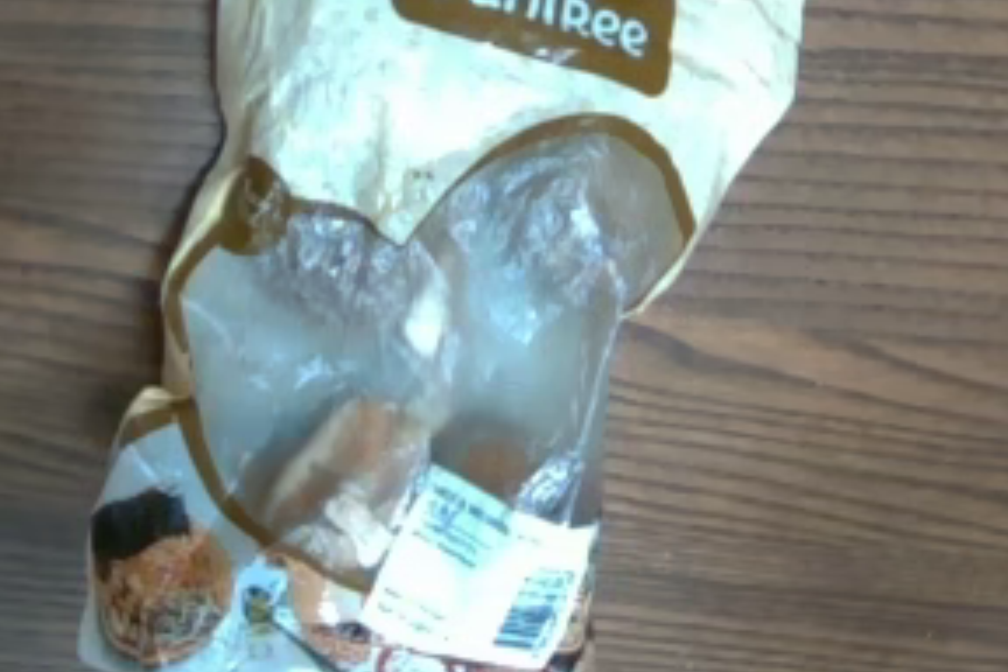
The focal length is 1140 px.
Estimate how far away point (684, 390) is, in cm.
31.3
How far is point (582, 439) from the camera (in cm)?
27.2
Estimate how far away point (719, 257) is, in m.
0.313
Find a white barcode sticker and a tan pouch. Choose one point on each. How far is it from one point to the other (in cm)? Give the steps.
White barcode sticker: at (488, 561), depth ≈ 26.6 cm
Tan pouch: at (470, 246), depth ≈ 25.9 cm
Difference across the image ≈ 7.4 cm
Depth difference = 26.6 − 25.9 = 0.7 cm
Total distance = √(difference across the image² + depth difference²) = √(7.4² + 0.7²) = 7.4 cm
